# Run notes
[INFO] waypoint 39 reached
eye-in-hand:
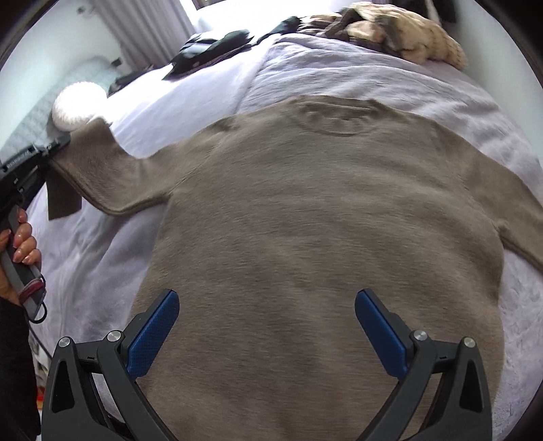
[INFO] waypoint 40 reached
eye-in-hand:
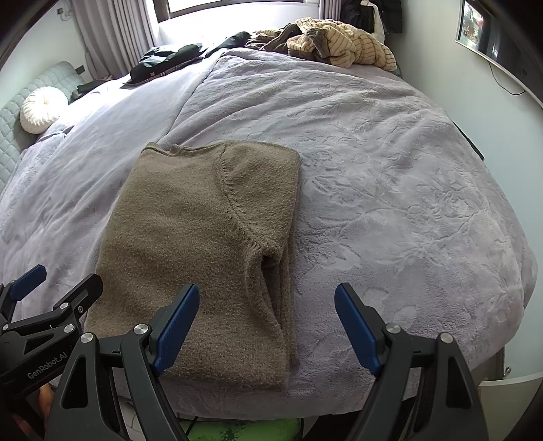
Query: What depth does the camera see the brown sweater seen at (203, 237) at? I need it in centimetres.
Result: 17.1 cm
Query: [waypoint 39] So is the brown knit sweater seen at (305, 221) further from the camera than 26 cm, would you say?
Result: No
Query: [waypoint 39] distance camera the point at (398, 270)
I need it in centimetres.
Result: 14.9 cm
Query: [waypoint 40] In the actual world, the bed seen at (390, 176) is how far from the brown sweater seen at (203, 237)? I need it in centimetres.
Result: 26.1 cm
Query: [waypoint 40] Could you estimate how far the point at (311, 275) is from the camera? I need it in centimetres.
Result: 18.6 cm
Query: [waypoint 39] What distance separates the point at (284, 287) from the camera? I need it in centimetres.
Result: 17.1 cm
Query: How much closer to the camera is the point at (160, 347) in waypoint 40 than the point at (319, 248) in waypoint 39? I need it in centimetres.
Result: 11.6 cm
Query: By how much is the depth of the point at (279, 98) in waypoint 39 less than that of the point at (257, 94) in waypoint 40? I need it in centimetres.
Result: 7.9 cm
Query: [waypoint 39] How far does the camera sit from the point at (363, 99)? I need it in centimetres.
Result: 25.4 cm
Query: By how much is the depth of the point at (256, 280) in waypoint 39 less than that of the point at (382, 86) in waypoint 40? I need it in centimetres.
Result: 20.1 cm
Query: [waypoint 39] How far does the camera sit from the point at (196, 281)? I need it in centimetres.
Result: 19.3 cm
